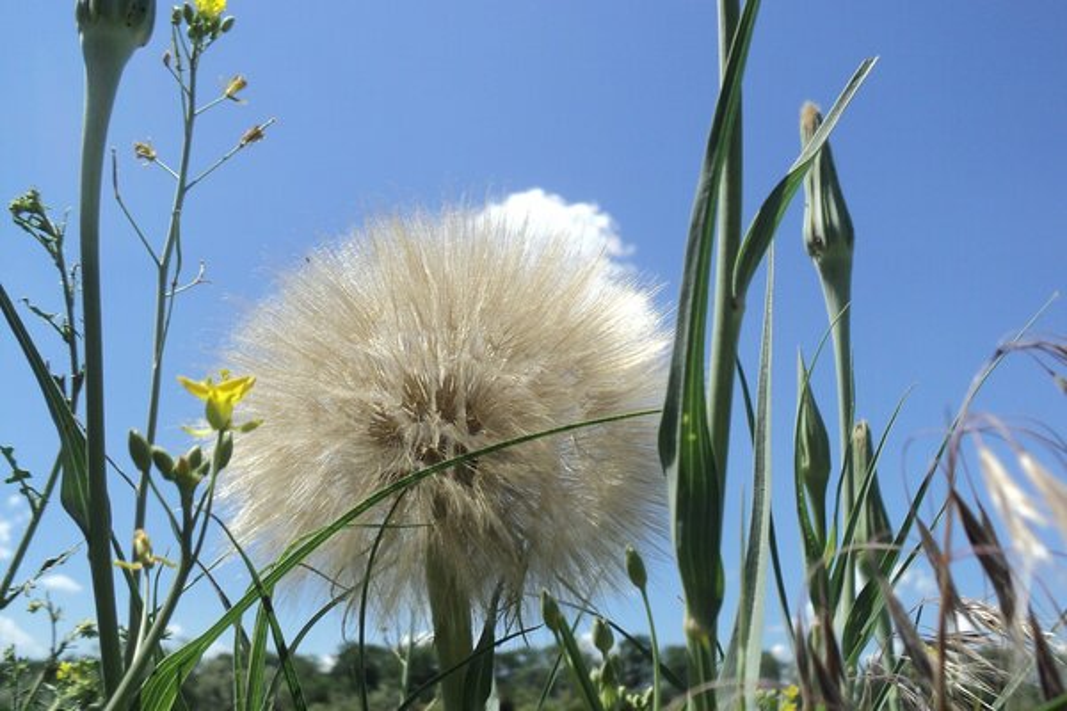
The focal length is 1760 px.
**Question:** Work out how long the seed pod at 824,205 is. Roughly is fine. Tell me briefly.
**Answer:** About 47 mm, I think.

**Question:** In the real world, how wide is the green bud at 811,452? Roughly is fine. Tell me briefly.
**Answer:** It's about 9 mm across.

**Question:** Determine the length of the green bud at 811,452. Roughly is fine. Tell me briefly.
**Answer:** Somewhere around 46 mm.

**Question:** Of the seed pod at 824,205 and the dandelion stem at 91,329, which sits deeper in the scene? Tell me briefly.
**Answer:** The seed pod is further away.

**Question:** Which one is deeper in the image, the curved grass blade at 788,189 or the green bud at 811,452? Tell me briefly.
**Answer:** I'd go with the green bud.

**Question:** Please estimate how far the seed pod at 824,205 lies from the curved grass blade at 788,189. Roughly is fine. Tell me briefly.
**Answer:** My estimate is 152 mm.

